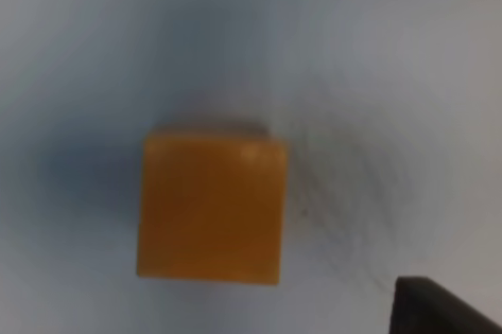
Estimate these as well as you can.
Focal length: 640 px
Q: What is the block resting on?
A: A pale grey surface
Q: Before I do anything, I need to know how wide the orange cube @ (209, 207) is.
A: 4.3 cm.
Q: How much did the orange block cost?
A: The photo can't show what the block cost, so I can't tell.
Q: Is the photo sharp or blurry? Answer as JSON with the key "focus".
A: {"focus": "blurry"}
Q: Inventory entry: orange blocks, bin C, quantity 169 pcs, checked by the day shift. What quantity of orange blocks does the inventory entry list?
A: The entry lists 169 pcs of orange blocks.
